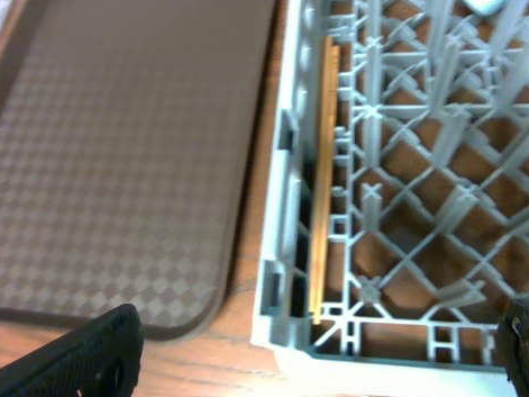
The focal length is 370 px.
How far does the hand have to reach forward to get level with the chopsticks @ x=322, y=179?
Approx. 20.6 centimetres.
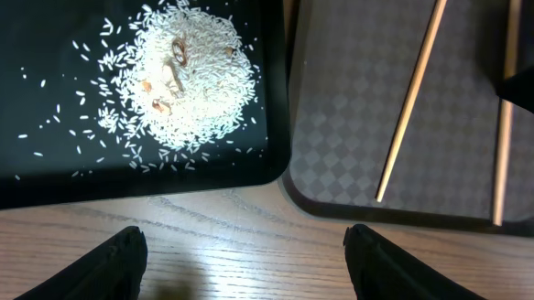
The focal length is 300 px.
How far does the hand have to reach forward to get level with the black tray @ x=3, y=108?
Approx. 15.4 centimetres.
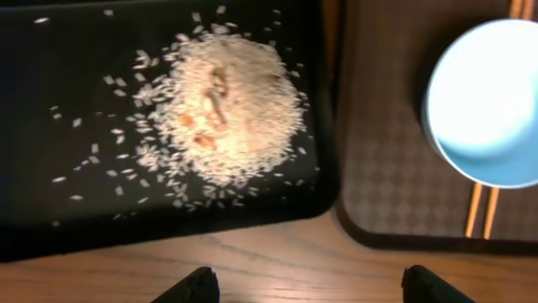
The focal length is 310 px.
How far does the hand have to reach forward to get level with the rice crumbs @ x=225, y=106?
Approx. 17.4 centimetres.
